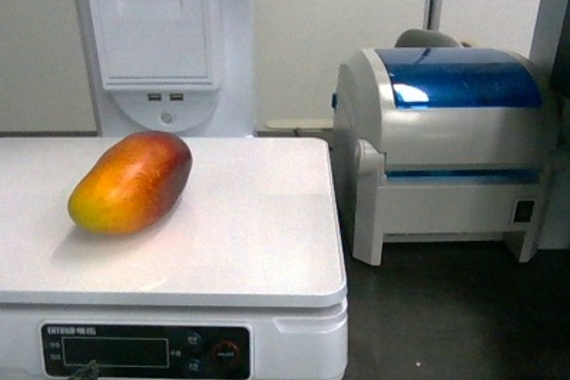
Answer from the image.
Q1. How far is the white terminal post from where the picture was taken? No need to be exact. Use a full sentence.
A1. In this image, the depth of the white terminal post is roughly 570 mm.

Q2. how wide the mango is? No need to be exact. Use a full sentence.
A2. The estimated width of the mango is 60 mm.

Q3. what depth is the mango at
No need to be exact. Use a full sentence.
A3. The camera is separated from the mango by 389 mm.

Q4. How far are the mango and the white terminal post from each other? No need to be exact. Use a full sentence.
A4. A straight line from the mango to the white terminal post would be 259 mm long.

